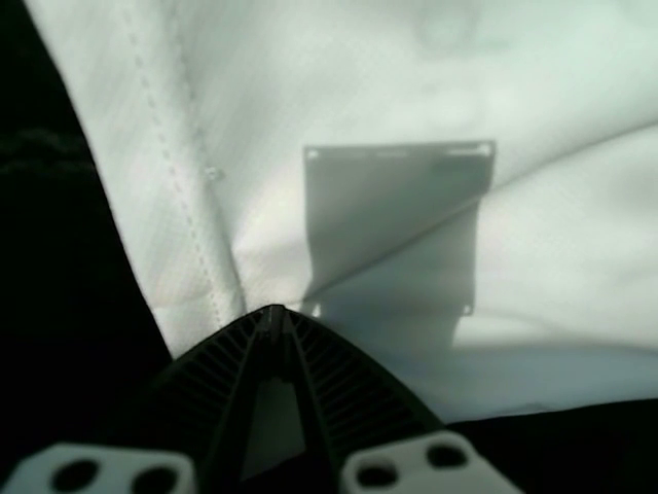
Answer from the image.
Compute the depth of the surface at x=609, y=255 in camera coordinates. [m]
0.155 m.

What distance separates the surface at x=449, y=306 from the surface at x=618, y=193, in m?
0.064 m.

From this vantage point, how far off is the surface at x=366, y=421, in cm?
10.3 cm.

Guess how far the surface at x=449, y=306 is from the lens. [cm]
16.3 cm.

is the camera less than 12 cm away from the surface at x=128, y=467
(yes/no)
Yes.

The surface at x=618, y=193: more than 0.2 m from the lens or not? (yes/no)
No.

